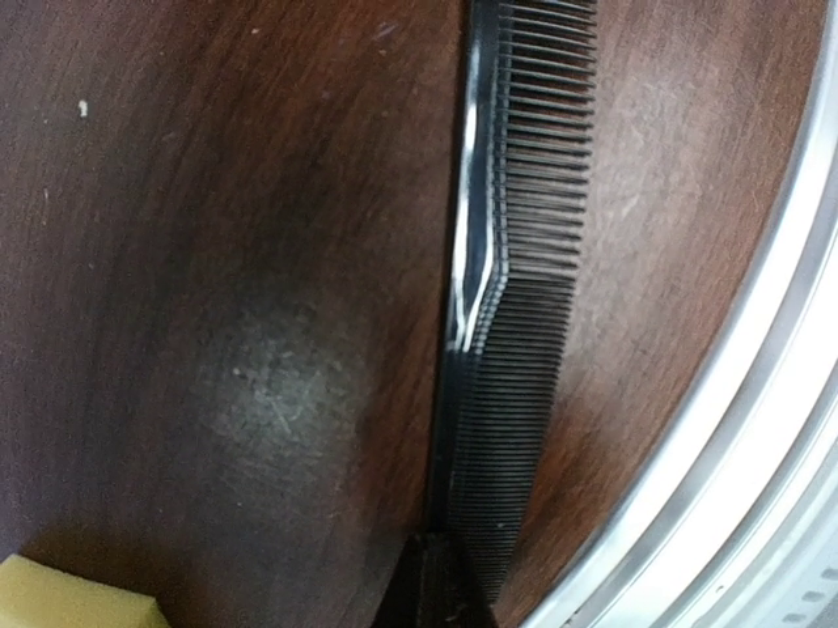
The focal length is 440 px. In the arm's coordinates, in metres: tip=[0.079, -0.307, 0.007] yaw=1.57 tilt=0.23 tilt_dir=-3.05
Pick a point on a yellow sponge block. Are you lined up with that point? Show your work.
Yellow sponge block: pixel (106, 609)
Where the gripper would land: (435, 547)
Error right in the picture ≈ -0.108 m
Error up in the picture ≈ -0.041 m
Picture right, in the arm's axes = (cos(yaw), sin(yaw)) = (cos(1.57), sin(1.57)) = (0.001, 1.000)
Picture up, in the arm's axes = (-sin(yaw), cos(yaw)) = (-1.000, 0.001)
Move = error right · picture right + error up · picture up = -0.108 · (0.001, 1.000) + (-0.041) · (-1.000, 0.001) = (0.041, -0.108) m
Target = tip + move = (0.079, -0.307) + (0.041, -0.108) = (0.120, -0.415) m
Distance to move = √(0.041² + (-0.108)²) = 0.116 m
Lined up (within 0.02 m)? 0.116 ≥ 0.02, so no
